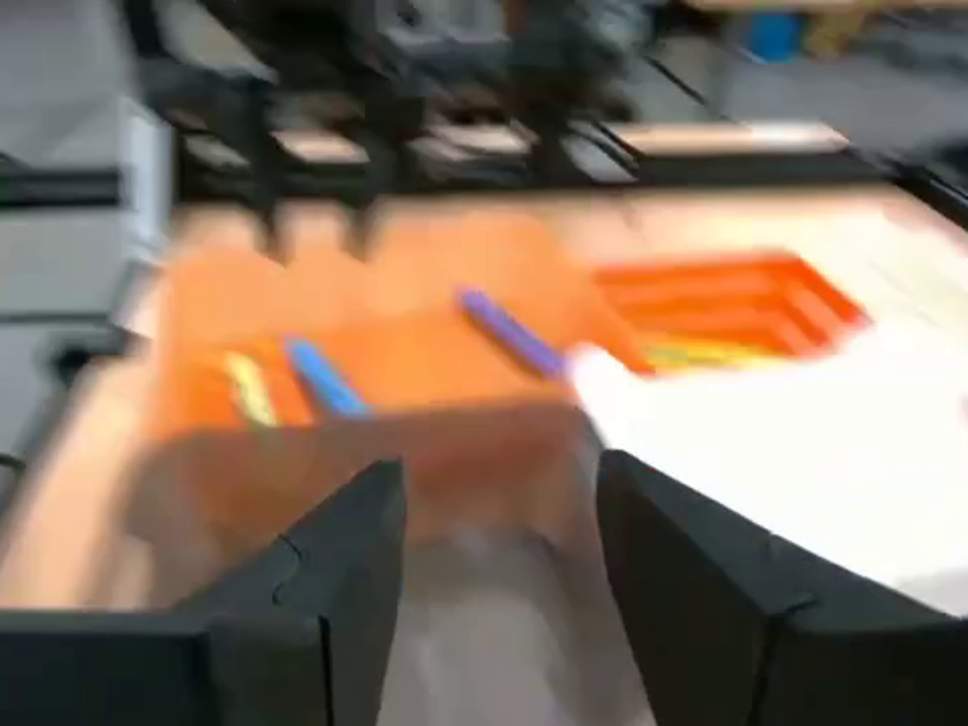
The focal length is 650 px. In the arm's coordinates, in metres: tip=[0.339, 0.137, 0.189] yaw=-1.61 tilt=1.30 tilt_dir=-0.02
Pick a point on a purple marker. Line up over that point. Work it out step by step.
Purple marker: at (539, 355)
Going straight down, the gripper lands: below the image
Offset right in the image ≈ 0.047 m
Offset up in the image ≈ 0.274 m
Image right, in the arm's axes = (cos(yaw), sin(yaw)) = (cos(-1.61), sin(-1.61)) = (-0.039, -0.999)
Image up, in the arm's axes = (-sin(yaw), cos(yaw)) = (0.999, -0.039)
Move = offset right * image right + offset up * image up = 0.047 * (-0.039, -0.999) + 0.274 * (0.999, -0.039) = (0.272, -0.058) m
New position = tip + move = (0.339, 0.137) + (0.272, -0.058) = (0.611, 0.079) m
Distance to move = sqrt(0.272^2 + (-0.058)^2) = 0.278 m
Lined up to begin with (within 0.02 m)? 0.278 >= 0.02, so no
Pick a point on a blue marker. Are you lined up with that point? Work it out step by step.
Blue marker: at (311, 364)
Going straight down, the gripper lands: below the image
Offset right in the image ≈ -0.099 m
Offset up in the image ≈ 0.262 m
Image right, in the arm's axes = (cos(yaw), sin(yaw)) = (cos(-1.61), sin(-1.61)) = (-0.039, -0.999)
Image up, in the arm's axes = (-sin(yaw), cos(yaw)) = (0.999, -0.039)
Move = offset right * image right + offset up * image up = -0.099 * (-0.039, -0.999) + 0.262 * (0.999, -0.039) = (0.266, 0.089) m
New position = tip + move = (0.339, 0.137) + (0.266, 0.089) = (0.605, 0.226) m
Distance to move = sqrt(0.266^2 + 0.089^2) = 0.280 m
Lined up (within 0.02 m)? 0.280 >= 0.02, so no
